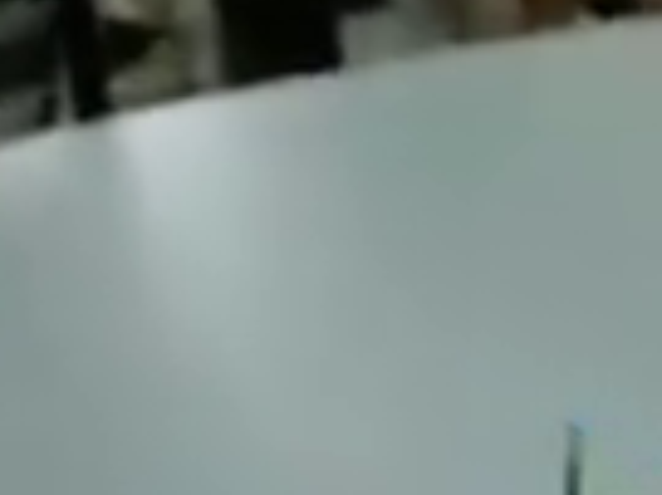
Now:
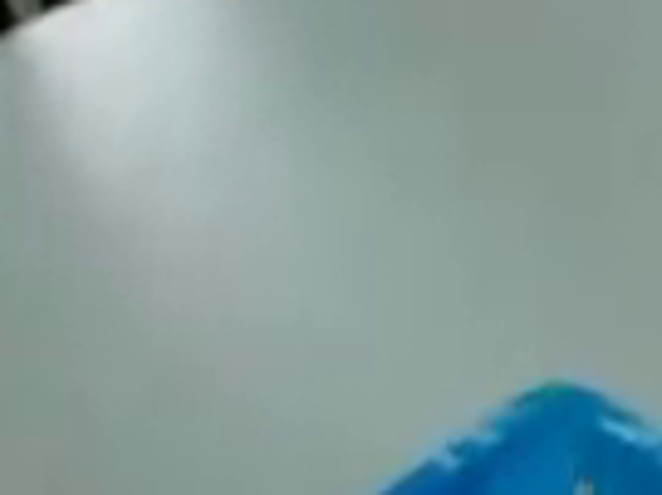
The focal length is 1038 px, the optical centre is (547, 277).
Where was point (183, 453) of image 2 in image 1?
out of view
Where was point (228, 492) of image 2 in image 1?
out of view
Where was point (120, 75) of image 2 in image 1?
[239, 191]
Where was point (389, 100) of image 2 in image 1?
[509, 277]
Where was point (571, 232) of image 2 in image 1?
out of view
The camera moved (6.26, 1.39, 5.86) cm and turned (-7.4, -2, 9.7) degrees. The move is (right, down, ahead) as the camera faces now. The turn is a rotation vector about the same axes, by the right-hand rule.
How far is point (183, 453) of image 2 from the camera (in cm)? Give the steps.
In image 1: out of view, so can't triangulate
Depth ≈ 27.9 cm
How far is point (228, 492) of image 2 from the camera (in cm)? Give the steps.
In image 1: out of view, so can't triangulate
Depth ≈ 26.4 cm
